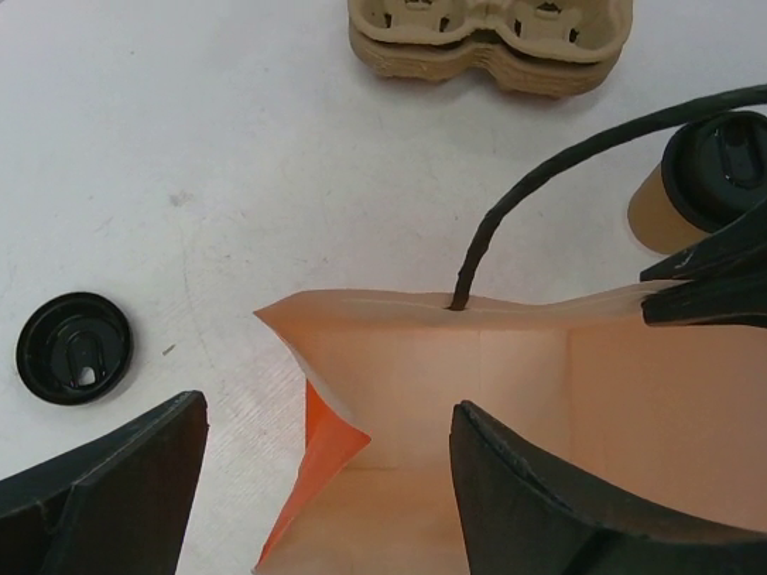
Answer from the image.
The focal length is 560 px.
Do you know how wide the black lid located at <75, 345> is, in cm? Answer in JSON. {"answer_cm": 8.9}
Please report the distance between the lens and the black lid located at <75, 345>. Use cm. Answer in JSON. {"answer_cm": 44.0}
